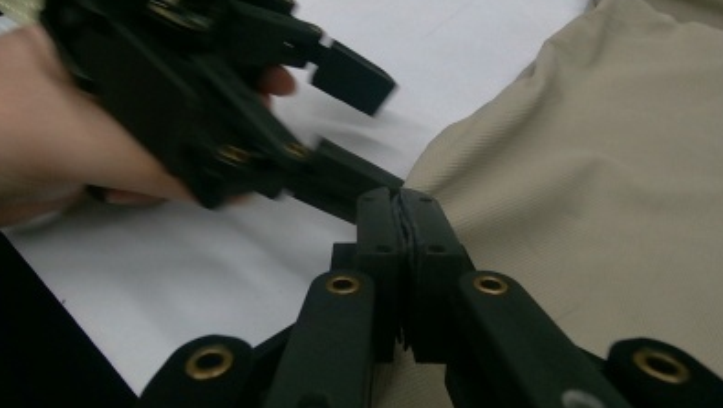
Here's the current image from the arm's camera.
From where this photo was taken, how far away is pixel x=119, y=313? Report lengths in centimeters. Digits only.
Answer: 15.8
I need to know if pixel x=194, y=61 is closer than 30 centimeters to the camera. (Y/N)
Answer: Y
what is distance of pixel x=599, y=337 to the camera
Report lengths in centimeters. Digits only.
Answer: 11.5
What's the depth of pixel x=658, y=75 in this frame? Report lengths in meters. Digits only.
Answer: 0.212
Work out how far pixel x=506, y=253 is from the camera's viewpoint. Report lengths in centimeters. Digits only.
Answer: 14.5
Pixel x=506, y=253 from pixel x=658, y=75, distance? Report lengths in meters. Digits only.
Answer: 0.152
